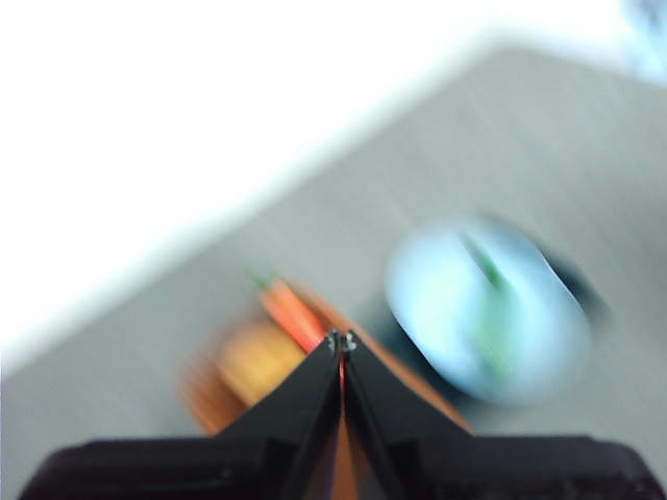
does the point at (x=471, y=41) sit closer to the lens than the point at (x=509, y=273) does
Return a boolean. False
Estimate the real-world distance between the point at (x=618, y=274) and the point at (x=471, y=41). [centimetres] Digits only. 63.3
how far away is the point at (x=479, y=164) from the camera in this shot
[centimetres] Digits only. 81.8
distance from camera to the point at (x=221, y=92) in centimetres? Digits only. 72.9
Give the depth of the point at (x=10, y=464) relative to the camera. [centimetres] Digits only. 60.2
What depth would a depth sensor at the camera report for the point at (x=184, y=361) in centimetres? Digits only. 66.2
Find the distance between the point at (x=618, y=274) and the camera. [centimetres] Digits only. 61.6
